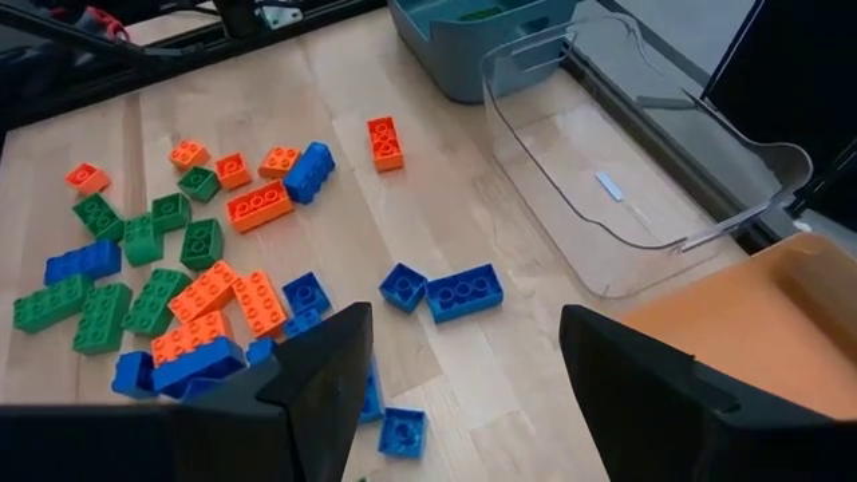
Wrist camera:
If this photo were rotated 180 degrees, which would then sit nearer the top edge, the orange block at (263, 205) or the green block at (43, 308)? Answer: The green block
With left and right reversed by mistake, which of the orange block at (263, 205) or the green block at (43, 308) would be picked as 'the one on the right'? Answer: The green block
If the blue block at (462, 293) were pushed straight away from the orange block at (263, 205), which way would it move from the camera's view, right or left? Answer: Right
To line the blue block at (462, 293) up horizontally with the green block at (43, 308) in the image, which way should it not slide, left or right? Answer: Right
